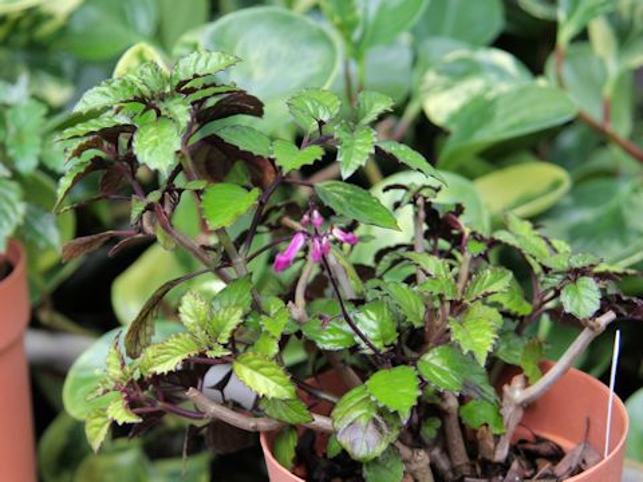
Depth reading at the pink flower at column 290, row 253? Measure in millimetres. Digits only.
500
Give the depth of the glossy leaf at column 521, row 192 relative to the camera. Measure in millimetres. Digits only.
727
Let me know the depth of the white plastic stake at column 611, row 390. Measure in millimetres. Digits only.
525
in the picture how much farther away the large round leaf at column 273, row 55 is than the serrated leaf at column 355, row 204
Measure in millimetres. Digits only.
167
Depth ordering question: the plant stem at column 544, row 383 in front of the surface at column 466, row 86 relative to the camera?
Yes.
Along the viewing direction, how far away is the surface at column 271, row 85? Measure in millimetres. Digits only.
646
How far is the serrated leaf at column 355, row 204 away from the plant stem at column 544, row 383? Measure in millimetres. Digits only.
96
